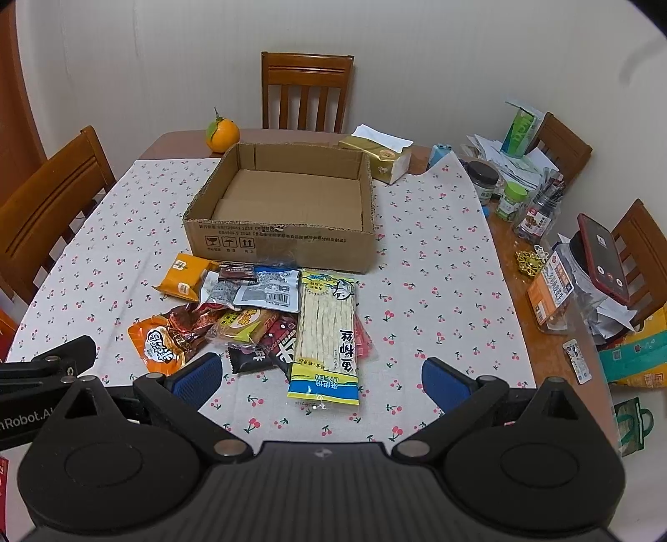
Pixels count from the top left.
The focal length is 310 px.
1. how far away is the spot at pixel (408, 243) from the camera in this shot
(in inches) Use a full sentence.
Measured from the camera, the spot at pixel (408, 243) is 19.4 in away.
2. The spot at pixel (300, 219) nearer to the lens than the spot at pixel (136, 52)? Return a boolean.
True
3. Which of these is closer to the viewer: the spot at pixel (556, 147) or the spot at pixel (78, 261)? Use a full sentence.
When the spot at pixel (556, 147) and the spot at pixel (78, 261) are compared by distance to the camera, the closer is the spot at pixel (78, 261).
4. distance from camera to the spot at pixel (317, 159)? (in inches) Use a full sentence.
From the viewpoint of this photo, the spot at pixel (317, 159) is 22.0 in away.
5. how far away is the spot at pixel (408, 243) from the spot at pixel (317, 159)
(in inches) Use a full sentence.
The estimated distance from the spot at pixel (408, 243) to the spot at pixel (317, 159) is 9.4 in.
